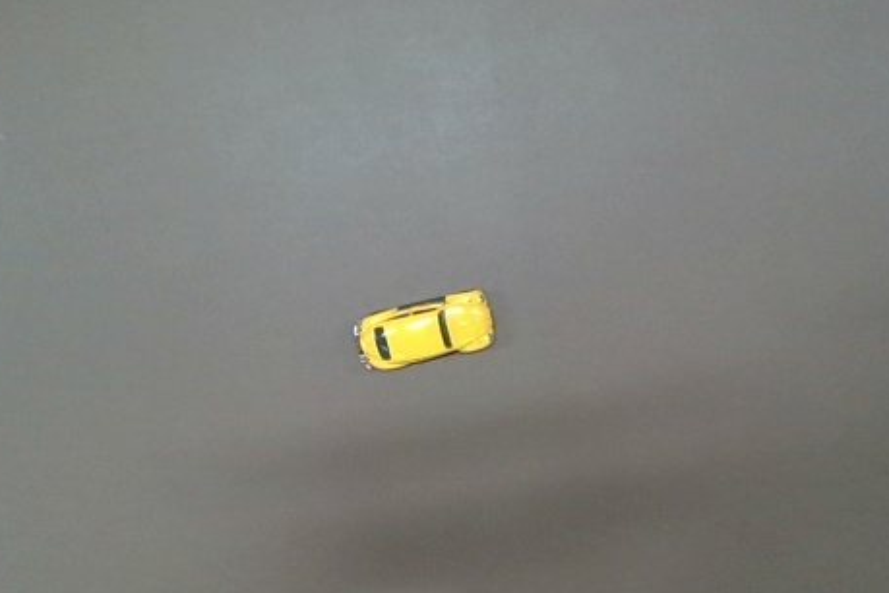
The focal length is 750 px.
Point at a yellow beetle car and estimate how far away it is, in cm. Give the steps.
Location: (430, 328)
Edge pixels: (356, 346), (491, 316)
Apparent size = sqrt((491 - 356)**2 + (346 - 316)**2) = 138 px
Physical size ~ 10.7 cm
Depth = focal length * physical size / apparent size = 750 * 10.7 / 138 = 58.2 cm
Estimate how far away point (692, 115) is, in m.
0.58
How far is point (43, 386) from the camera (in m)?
0.61
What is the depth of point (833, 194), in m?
0.59
